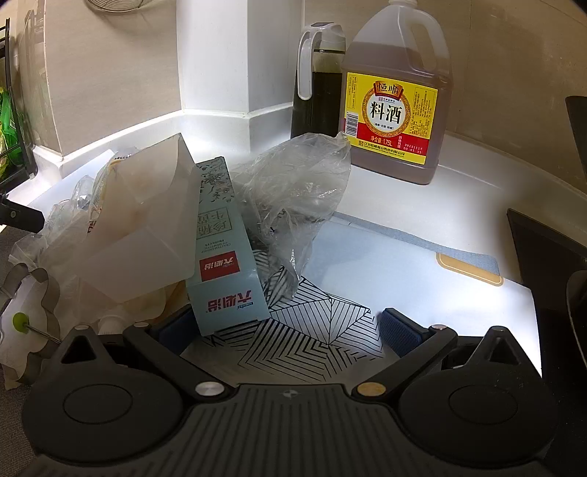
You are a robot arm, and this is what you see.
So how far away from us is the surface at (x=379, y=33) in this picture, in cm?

about 24.3cm

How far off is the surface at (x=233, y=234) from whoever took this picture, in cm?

about 13.4cm

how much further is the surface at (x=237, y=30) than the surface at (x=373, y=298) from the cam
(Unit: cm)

about 12.9cm

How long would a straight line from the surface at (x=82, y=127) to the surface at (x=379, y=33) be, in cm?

about 40.3cm

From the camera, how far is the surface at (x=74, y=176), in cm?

about 26.5cm

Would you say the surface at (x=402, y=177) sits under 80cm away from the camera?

yep

